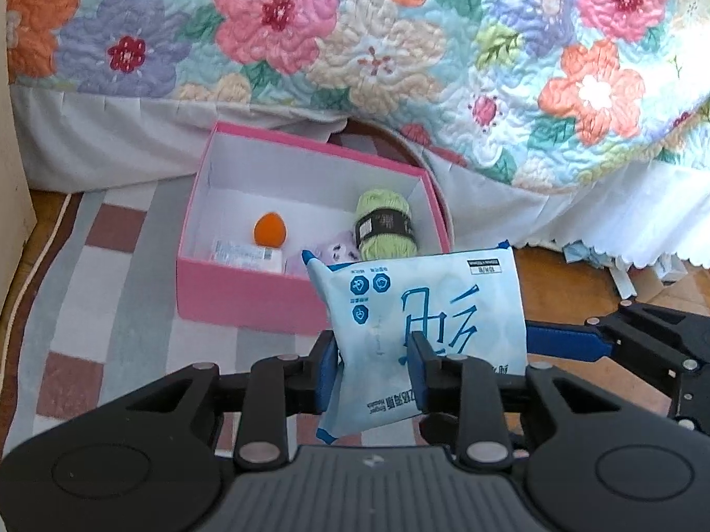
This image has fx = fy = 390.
Were the pink box near (243,298) exchanged with an item placed at the very middle of the picture, in which direction, right or left, would the pink box near (243,298) be carried? right
For someone looking through this camera's viewfinder, is the pink box near (243,298) on their right or left? left
